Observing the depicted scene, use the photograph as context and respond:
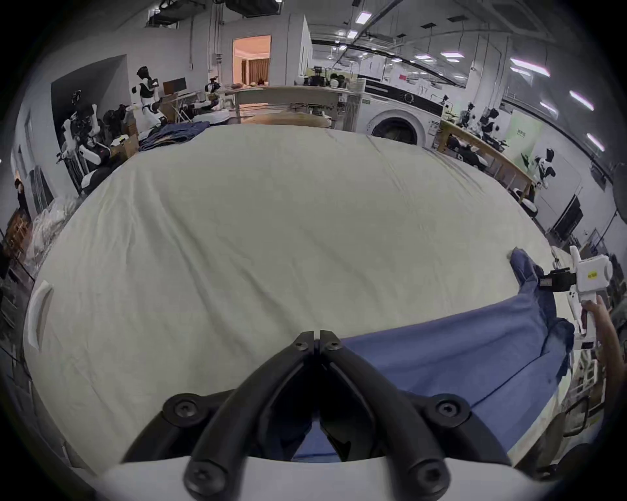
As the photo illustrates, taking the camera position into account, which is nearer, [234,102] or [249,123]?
[234,102]

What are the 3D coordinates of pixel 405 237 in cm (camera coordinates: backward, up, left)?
(-27.6, 2.2, -14.7)

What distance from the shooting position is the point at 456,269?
24.5 cm

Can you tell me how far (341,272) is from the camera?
222 millimetres

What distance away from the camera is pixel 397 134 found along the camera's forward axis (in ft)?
3.40

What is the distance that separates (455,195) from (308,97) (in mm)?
1076

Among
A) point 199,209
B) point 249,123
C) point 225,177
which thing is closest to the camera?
point 199,209

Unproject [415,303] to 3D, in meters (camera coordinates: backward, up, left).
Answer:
(-0.203, -0.065, -0.126)

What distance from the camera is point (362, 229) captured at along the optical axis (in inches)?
10.82

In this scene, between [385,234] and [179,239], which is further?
[385,234]

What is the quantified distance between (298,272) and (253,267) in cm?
5.5

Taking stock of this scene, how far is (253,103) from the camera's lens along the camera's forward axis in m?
1.01

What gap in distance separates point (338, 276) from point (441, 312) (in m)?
0.15

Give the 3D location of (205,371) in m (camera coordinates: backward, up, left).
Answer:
(-0.133, -0.114, 0.102)

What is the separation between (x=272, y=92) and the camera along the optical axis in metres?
0.89

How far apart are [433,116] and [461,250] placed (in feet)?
3.90

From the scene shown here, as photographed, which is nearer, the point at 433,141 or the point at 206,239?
the point at 206,239

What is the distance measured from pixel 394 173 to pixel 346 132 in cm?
38.6

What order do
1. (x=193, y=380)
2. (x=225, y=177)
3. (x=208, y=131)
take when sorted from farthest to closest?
1. (x=208, y=131)
2. (x=225, y=177)
3. (x=193, y=380)

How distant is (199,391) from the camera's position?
119mm

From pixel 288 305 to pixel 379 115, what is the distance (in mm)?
1250

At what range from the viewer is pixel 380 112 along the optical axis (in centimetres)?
90.1

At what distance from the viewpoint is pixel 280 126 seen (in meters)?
0.65
